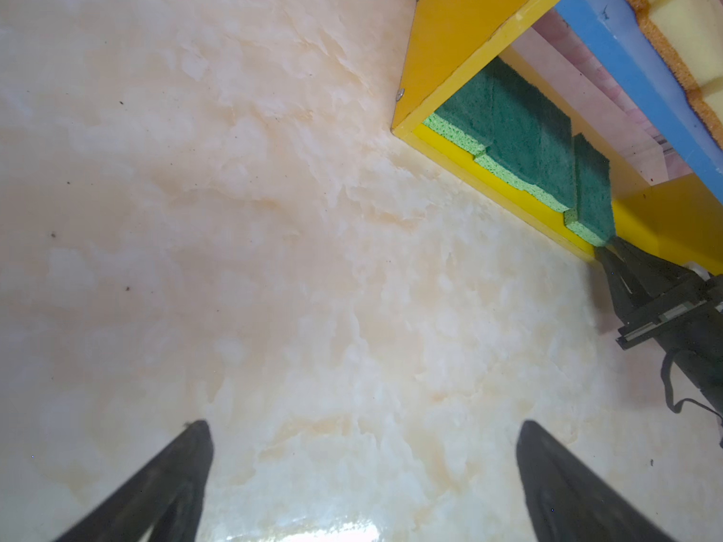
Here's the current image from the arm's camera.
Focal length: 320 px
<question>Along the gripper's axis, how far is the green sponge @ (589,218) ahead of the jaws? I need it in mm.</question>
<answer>About 276 mm along the axis.</answer>
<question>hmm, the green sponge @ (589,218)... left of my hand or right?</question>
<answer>That's right.</answer>
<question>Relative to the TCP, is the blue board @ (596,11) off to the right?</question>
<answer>yep</answer>
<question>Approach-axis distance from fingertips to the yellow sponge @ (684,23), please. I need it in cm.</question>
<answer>Approximately 17.0 cm.</answer>
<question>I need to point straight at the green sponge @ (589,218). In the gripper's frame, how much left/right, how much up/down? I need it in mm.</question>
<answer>You'd move 262 mm right and 37 mm down.</answer>
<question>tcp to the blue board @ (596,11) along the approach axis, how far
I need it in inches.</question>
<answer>Around 5.6 in to go.</answer>
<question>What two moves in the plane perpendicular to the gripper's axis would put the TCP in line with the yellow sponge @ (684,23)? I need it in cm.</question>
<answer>Shift 20.0 cm right and 12.0 cm up.</answer>
